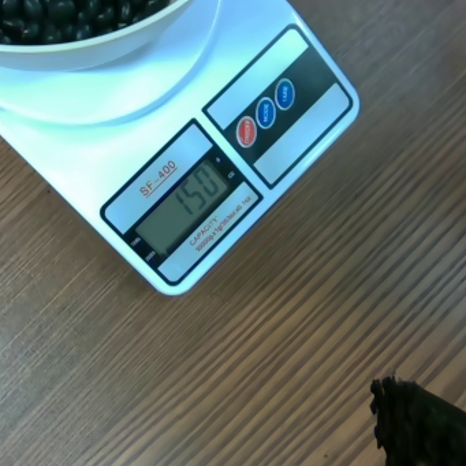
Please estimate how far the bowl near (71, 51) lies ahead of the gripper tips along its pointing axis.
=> 3.1 in along the approach axis.
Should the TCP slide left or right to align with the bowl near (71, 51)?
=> Left.
